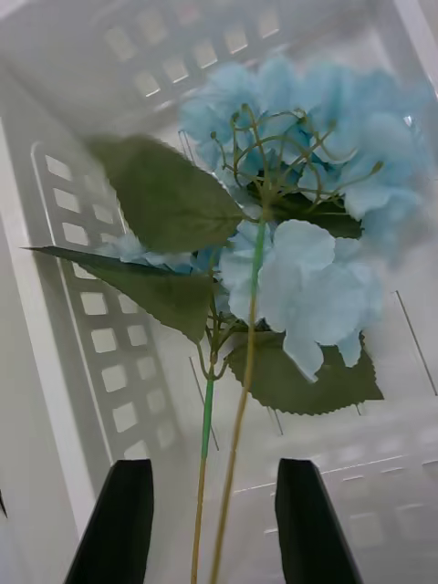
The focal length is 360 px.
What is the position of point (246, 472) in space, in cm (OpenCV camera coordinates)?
(2.2, 13.2, 26.0)

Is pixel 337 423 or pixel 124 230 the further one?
pixel 124 230

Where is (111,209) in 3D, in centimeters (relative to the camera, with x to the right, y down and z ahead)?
(-9.0, -7.1, 30.7)

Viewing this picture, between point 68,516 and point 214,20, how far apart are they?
0.414 m

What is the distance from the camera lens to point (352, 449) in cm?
24.4

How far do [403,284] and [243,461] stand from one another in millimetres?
173

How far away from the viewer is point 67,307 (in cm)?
21.8

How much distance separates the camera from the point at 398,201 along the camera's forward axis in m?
0.220

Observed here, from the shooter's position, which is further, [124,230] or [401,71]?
[124,230]

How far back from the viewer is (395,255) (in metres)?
0.251

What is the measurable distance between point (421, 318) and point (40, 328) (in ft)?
0.798

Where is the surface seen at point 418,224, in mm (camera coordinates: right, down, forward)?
(141, -47, 248)

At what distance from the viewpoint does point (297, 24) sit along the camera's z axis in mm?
265

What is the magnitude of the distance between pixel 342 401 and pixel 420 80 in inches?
8.66

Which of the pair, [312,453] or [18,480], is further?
[18,480]

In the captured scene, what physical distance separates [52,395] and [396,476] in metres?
0.205

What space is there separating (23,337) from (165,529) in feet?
0.716

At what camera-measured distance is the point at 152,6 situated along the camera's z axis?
0.742ft

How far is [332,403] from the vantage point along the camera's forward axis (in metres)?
0.252

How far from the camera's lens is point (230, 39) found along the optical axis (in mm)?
262

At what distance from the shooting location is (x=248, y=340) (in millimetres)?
270
